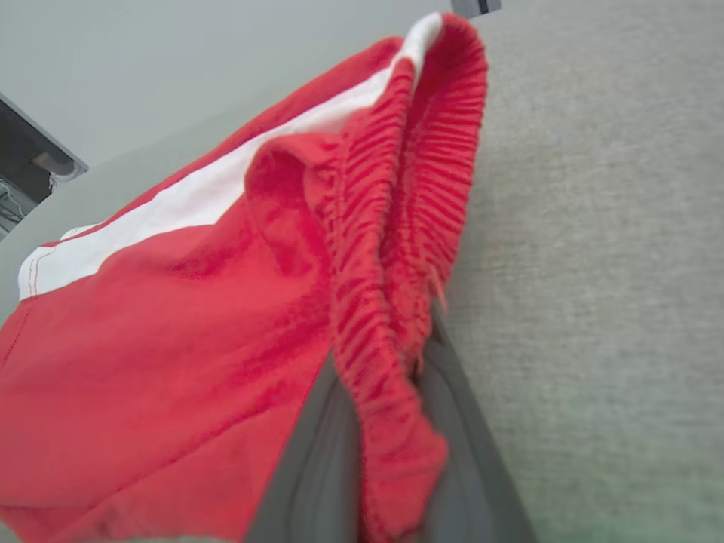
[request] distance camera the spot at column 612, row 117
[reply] 0.128 metres.
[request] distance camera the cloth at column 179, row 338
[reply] 0.144 metres.
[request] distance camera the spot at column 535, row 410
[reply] 0.086 metres.
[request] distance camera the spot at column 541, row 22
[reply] 0.198 metres.
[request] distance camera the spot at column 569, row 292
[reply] 0.098 metres.
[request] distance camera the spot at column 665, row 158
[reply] 0.107 metres.
